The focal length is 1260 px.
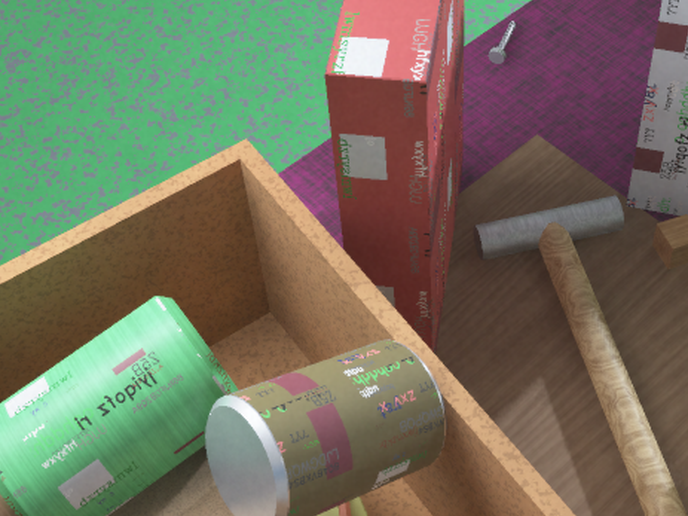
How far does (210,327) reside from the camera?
0.89 m

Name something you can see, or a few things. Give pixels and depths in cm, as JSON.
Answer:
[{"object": "hammer", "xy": [598, 350], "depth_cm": 85.4}]

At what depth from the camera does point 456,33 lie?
2.666 ft

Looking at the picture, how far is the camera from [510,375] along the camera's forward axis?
0.88m

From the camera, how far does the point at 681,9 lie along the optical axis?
0.80m

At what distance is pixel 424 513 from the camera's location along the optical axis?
81.4 centimetres

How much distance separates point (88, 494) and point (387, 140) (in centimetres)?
24.4

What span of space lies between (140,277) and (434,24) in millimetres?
261

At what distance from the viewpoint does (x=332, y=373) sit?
0.66m

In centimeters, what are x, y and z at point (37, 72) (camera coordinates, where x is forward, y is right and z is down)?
(195.8, -46.7, -28.4)

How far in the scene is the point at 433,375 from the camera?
67.6 cm

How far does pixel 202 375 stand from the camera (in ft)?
2.18

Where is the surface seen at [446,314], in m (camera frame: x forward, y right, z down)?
(0.910, 0.074, 0.041)
